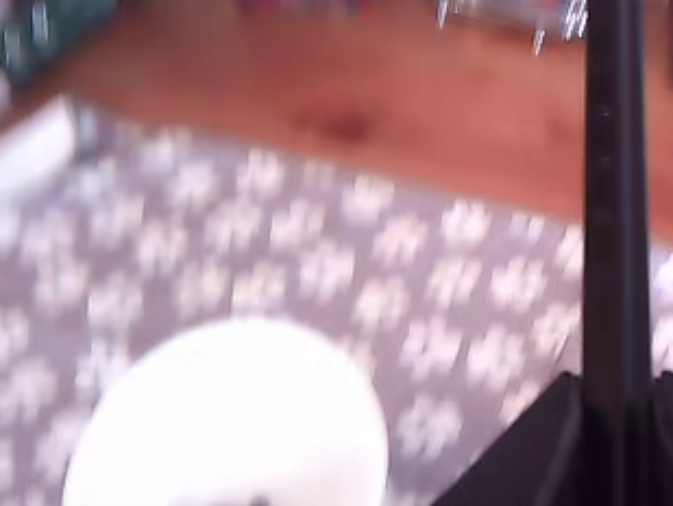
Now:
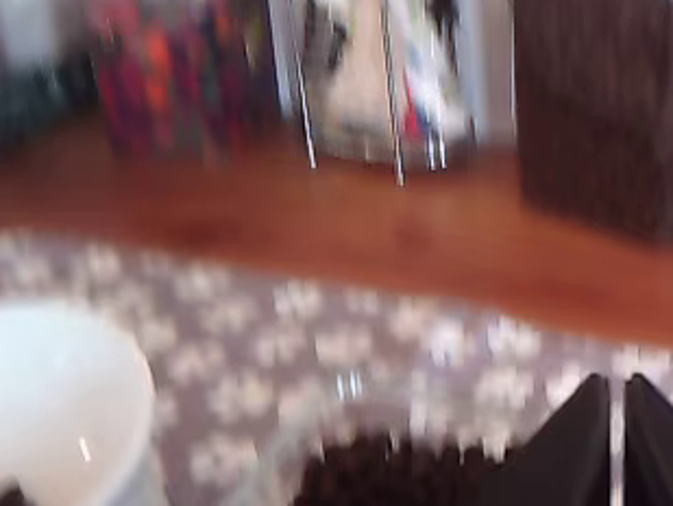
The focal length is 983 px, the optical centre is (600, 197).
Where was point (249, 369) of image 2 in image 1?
[435, 315]
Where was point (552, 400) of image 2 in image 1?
out of view
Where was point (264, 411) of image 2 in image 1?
[452, 363]
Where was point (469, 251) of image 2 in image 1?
hidden
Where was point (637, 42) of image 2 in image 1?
out of view
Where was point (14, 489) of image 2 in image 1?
out of view
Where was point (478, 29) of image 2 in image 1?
out of view
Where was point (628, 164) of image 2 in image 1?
out of view
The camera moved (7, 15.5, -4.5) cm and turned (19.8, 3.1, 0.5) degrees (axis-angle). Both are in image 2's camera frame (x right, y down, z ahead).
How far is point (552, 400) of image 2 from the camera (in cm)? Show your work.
Match in image 1: out of view, so can't triangulate
Depth ≈ 52.6 cm
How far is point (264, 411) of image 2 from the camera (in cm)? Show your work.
Match in image 1: (452, 363)
Lens distortion: small
Corrected for the turn = (452, 363) rotated by (-19.8, -3.1, -0.5) degrees = (376, 757)
Disparity in y = 757 − 411 = 346 px
Pixels from centre = 757 − 197 = 560 px
Depth = (focal length × move down − pixels from centre × move ahead) ÷ disparity = (983 × 15.5 − 560 × (-4.5)) ÷ 346 = (15236.5 − (-2520)) ÷ 346 = 17756.5 ÷ 346 = 51.3 cm
